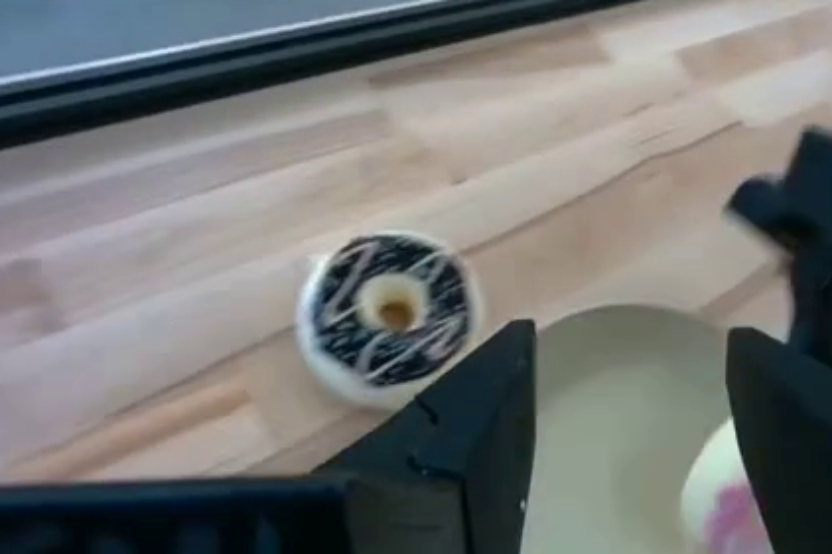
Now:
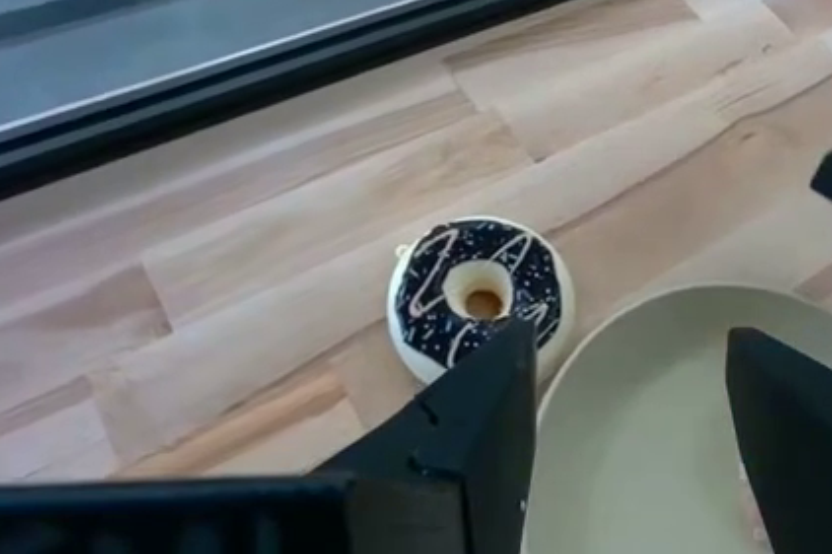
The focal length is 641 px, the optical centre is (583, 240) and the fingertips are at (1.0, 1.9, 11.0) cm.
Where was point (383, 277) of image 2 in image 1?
[295, 285]
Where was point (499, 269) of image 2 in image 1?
[415, 282]
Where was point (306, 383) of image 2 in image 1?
[206, 387]
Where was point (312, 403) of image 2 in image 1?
[212, 407]
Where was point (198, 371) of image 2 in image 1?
[91, 370]
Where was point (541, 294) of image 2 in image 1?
[454, 309]
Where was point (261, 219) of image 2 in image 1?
[167, 221]
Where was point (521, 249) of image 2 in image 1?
[437, 265]
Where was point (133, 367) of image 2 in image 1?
[17, 364]
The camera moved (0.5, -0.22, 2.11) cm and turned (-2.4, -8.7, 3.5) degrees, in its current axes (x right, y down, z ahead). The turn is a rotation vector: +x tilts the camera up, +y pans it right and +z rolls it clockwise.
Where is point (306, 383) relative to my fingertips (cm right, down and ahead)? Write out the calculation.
Same point in image 1: (206, 387)
Lens distortion: small
Corrected for the turn = (206, 387) rotated by (2.4, 8.7, -3.5) degrees = (338, 368)
Parallax in x = 338 − 306 = 32 px
Pixels from centre = 338 − 583 = -245 px
Depth = (focal length × move right − pixels from centre × move ahead) ÷ parallax = (641 × 0.5 − (-245) × 2.11) ÷ 32 = (320.5 − (-516.95)) ÷ 32 = 837.45 ÷ 32 = 26.2 cm
Right of the camera = (x − centre x) × depth ÷ focal length = (306 − 583) × 26.2 ÷ 641 = -11.3 cm
Down from the camera = (y − centre y) × depth ÷ focal length = (383 − 240) × 26.2 ÷ 641 = 5.8 cm
From the fingertips = (right, down, depth) − fingertips = (-11.3, 5.8, 26.2) − (1.0, 1.9, 11.0) = (-12.3, 3.9, 15.2) cm
Between the fingers? no
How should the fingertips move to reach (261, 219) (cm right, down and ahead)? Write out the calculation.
Same point in image 1: (167, 221)
Lens distortion: small
Corrected for the turn = (167, 221) rotated by (2.4, 8.7, -3.5) degrees = (292, 217)
Parallax in x = 292 − 261 = 31 px
Pixels from centre = 292 − 583 = -291 px
Depth = (focal length × move right − pixels from centre × move ahead) ÷ parallax = (641 × 0.5 − (-291) × 2.11) ÷ 31 = (320.5 − (-614.01)) ÷ 31 = 934.51 ÷ 31 = 30.1 cm
Right of the camera ≈ -15.3 cm
Down from the camera ≈ -1.0 cm
From the fingertips = (right, down, depth) − fingertips = (-15.3, -1.0, 30.1) − (1.0, 1.9, 11.0) = (-16.3, -2.9, 19.1) cm
Between the fingers? no
